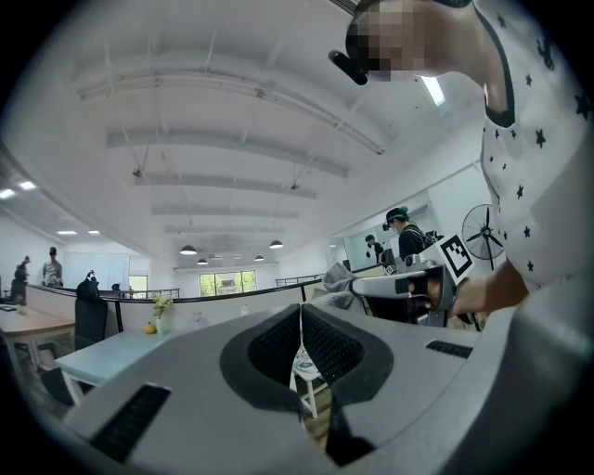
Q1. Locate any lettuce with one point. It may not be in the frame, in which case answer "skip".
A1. skip

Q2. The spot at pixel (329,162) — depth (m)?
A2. From the look of it, the spot at pixel (329,162) is 3.32 metres from the camera.

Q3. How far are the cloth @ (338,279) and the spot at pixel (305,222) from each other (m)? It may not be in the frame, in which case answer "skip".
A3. The vector from the cloth @ (338,279) to the spot at pixel (305,222) has a length of 5.52 metres.

